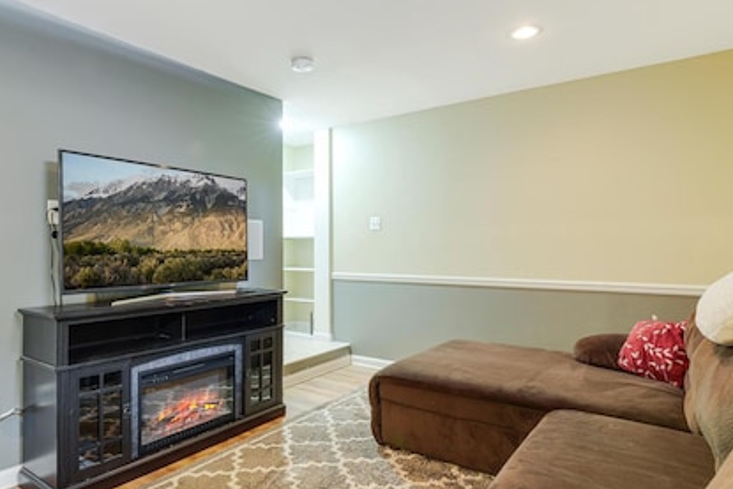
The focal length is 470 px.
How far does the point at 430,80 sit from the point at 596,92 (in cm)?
114

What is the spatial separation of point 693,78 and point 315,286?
3.32m

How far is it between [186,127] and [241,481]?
6.89ft

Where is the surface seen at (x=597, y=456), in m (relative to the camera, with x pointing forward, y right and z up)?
(1.53, 0.71, -0.66)

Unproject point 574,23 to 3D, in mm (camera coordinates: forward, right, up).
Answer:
(2602, 1084, 1169)

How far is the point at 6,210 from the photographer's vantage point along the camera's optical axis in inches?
80.7

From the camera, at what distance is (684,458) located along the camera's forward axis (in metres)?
1.53

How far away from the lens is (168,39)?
2498 millimetres

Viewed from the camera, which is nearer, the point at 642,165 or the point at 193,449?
the point at 193,449

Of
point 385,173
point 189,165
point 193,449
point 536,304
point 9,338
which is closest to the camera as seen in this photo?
point 9,338

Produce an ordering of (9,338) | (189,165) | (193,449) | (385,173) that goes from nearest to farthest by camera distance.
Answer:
(9,338)
(193,449)
(189,165)
(385,173)

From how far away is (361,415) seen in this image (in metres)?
2.98

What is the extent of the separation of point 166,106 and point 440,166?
2210mm

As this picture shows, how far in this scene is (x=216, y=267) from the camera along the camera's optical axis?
9.55ft

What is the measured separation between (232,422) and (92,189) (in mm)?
1523

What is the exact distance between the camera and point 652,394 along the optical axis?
209 cm

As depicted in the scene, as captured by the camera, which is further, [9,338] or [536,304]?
[536,304]

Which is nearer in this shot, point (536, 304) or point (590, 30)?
point (590, 30)

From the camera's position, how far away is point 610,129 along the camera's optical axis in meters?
3.35

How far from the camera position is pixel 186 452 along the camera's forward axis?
2385 mm

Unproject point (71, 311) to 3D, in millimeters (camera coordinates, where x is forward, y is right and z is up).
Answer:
(2001, -1355, -307)

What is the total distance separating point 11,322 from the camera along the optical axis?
2.06 meters

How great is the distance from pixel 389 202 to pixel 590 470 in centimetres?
304
